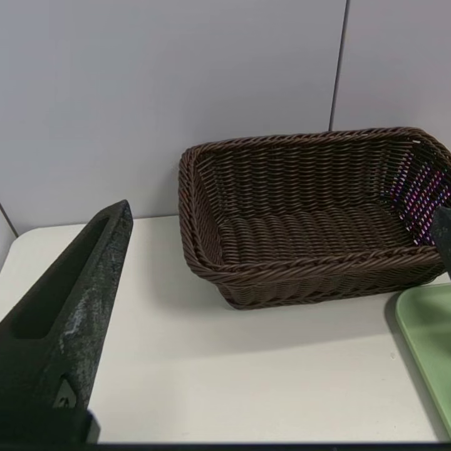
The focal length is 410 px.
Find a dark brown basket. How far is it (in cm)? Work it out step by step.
Position in the image: (309, 205)
Endpoints: (333, 132), (349, 296)
Apparent span = sqrt((349 - 333)**2 + (296 - 132)**2) = 165 px
True span ~ 18.9 cm
Depth = focal length * true span / apparent span = 410 * 18.9 / 165 = 47.0 cm
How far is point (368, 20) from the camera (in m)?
0.394
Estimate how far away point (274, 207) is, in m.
0.512
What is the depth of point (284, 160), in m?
0.477
